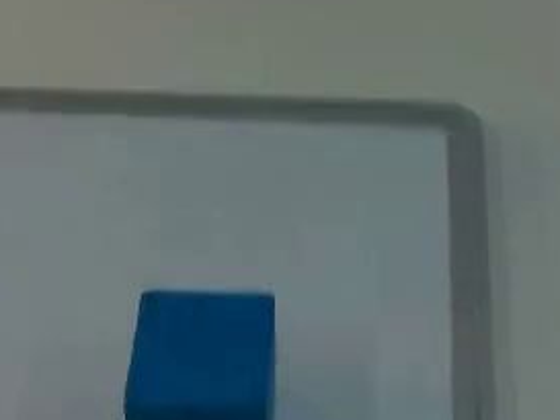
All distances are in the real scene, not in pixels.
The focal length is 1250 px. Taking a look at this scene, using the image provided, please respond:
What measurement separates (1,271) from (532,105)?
10.31 inches

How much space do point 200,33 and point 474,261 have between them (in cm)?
20.7

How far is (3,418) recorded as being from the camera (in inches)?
18.81

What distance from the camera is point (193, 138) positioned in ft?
1.930

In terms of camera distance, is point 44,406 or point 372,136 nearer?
point 44,406

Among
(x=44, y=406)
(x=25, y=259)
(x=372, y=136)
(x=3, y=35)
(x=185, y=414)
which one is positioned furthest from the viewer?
(x=3, y=35)

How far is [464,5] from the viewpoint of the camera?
663 millimetres

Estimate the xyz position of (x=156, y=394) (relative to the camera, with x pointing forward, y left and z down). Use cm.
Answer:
(42.0, 4.1, 6.2)

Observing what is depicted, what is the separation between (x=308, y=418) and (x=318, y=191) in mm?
124

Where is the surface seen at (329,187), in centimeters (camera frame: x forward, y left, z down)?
(56.2, -2.2, -1.0)

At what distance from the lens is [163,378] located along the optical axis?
424 millimetres

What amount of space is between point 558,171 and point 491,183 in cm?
3.3

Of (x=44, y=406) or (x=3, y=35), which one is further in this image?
(x=3, y=35)

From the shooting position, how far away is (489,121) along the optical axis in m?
0.597

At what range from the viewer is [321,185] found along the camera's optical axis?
56.3cm

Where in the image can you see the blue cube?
(204, 384)

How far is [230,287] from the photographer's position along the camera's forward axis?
52.2 cm

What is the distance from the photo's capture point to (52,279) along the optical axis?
527 mm
